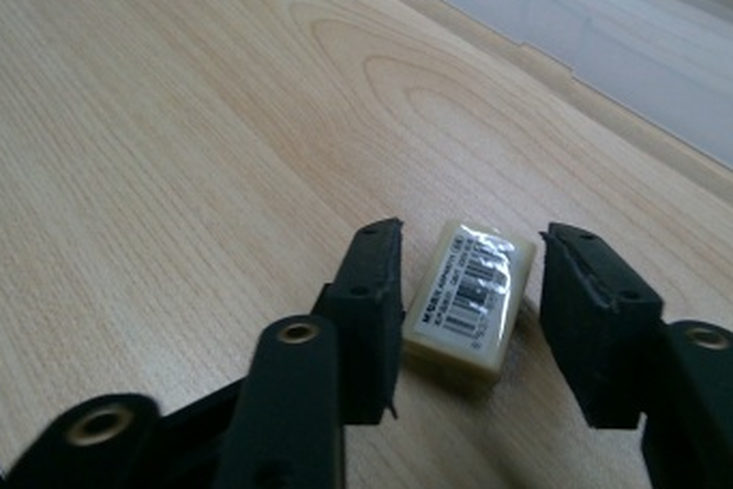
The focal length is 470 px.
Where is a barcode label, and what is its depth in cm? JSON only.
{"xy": [461, 316], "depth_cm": 9.3}
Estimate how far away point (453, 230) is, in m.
0.099
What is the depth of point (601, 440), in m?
0.097
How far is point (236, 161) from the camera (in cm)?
13.9
